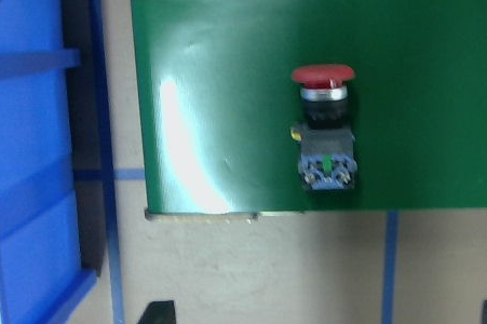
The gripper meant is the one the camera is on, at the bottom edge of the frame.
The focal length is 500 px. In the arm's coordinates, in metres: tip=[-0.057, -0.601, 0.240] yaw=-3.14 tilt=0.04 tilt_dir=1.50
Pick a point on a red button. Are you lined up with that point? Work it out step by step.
Red button: pixel (328, 75)
Where the gripper would land: (315, 176)
Offset right in the image: about 0.009 m
Offset up in the image: about 0.068 m
Image right, in the arm's axes = (cos(yaw), sin(yaw)) = (cos(-3.14), sin(-3.14)) = (-1.000, -0.002)
Image up, in the arm's axes = (-sin(yaw), cos(yaw)) = (0.002, -1.000)
Move = offset right * image right + offset up * image up = 0.009 * (-1.000, -0.002) + 0.068 * (0.002, -1.000) = (-0.009, -0.068) m
New position = tip + move = (-0.057, -0.601) + (-0.009, -0.068) = (-0.066, -0.669) m
Distance to move = sqrt((-0.009)^2 + (-0.068)^2) = 0.069 m
Lined up (within 0.02 m)? 0.069 >= 0.02, so no
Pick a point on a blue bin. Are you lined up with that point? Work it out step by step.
Blue bin: pixel (9, 57)
Where the gripper would land: (315, 176)
Offset right in the image: about -0.183 m
Offset up in the image: about 0.083 m
Image right, in the arm's axes = (cos(yaw), sin(yaw)) = (cos(-3.14), sin(-3.14)) = (-1.000, -0.002)
Image up, in the arm's axes = (-sin(yaw), cos(yaw)) = (0.002, -1.000)
Move = offset right * image right + offset up * image up = -0.183 * (-1.000, -0.002) + 0.083 * (0.002, -1.000) = (0.183, -0.083) m
New position = tip + move = (-0.057, -0.601) + (0.183, -0.083) = (0.126, -0.684) m
Distance to move = sqrt(0.183^2 + (-0.083)^2) = 0.201 m
Lined up (within 0.02 m)? 0.201 >= 0.02, so no
